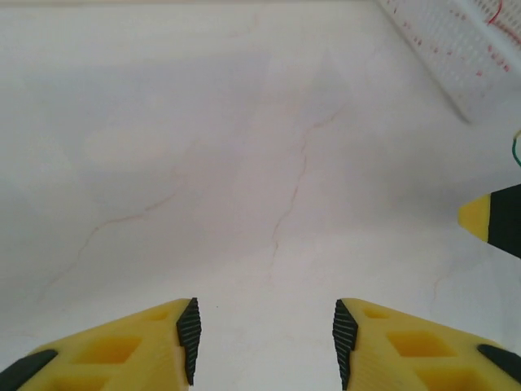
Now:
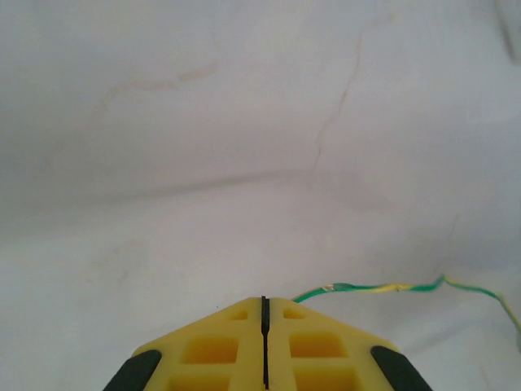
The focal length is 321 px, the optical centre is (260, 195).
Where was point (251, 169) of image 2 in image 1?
[213, 273]
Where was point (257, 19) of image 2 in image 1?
[210, 149]
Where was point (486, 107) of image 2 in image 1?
[447, 169]
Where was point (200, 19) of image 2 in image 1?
[163, 160]
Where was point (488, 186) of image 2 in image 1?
[468, 244]
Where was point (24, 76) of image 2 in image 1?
[31, 233]
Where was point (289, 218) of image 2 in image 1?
[253, 312]
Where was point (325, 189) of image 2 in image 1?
[286, 278]
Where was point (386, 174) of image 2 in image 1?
[348, 253]
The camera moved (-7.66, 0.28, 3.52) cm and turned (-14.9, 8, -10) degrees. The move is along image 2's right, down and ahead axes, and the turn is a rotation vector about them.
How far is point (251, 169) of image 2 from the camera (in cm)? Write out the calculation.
Same point in image 1: (213, 273)
Lens distortion: small
With the camera's turn undone = (213, 273) rotated by (14.9, -8, 10) degrees = (162, 176)
Disparity in x = 162 − 251 = -89 px
Pixels from centre = 162 − 260 = -98 px
Depth = (focal length × move right − pixels from centre × move ahead) / disparity = (321 × (-7.66) − (-98) × 3.52) / (-89) = (-2458.86 − (-344.96)) / (-89) = -2113.9 / (-89) = 23.8 cm
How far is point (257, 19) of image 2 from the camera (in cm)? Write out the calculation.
Same point in image 1: (210, 149)
Lens distortion: small
With the camera's turn undone = (210, 149) rotated by (14.9, -8, 10) degrees = (174, 42)
Disparity in x = 174 − 257 = -83 px
Pixels from centre = 174 − 260 = -86 px
Depth = (focal length × move right − pixels from centre × move ahead) / disparity = (321 × (-7.66) − (-86) × 3.52) / (-83) = (-2458.86 − (-302.72)) / (-83) = -2156.14 / (-83) = 26.0 cm
